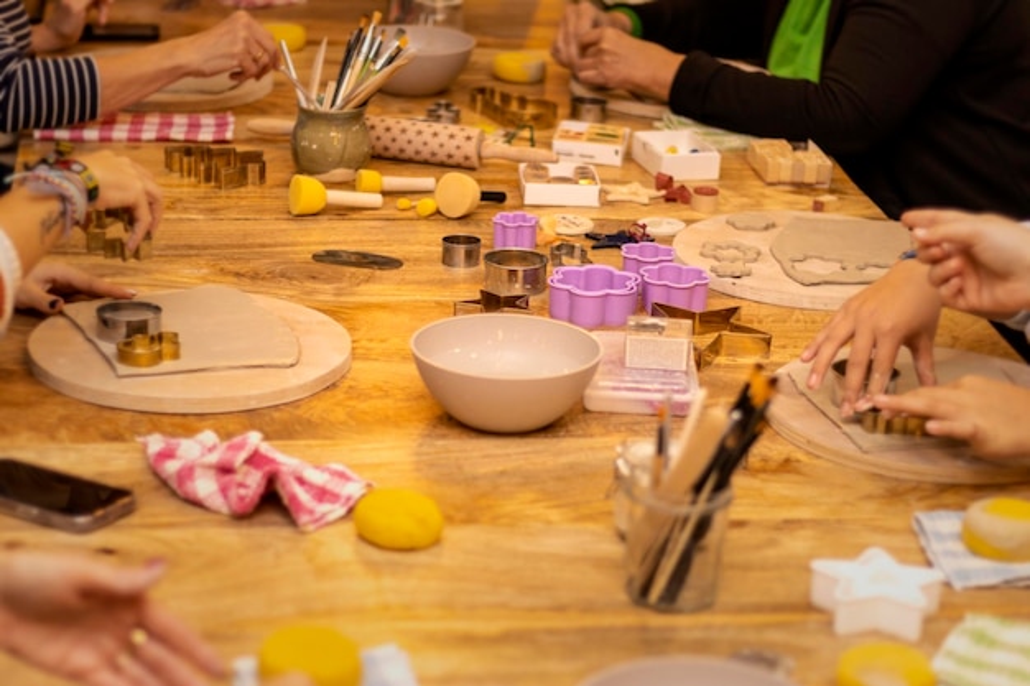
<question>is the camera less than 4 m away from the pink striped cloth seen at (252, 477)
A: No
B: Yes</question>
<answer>B</answer>
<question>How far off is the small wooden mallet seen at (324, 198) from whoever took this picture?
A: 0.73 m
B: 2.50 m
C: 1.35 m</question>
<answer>B</answer>
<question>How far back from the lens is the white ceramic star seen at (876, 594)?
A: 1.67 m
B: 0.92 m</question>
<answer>A</answer>
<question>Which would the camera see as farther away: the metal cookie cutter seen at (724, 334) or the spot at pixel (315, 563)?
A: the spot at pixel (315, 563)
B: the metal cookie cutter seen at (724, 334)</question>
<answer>B</answer>
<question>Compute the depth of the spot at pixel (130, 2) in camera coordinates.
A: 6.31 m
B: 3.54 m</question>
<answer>B</answer>
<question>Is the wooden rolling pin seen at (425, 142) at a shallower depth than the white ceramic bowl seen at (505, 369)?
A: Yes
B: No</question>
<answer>B</answer>
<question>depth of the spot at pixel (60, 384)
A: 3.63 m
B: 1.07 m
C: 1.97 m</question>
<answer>C</answer>
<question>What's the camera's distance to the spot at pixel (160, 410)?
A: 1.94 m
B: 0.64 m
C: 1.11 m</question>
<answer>A</answer>
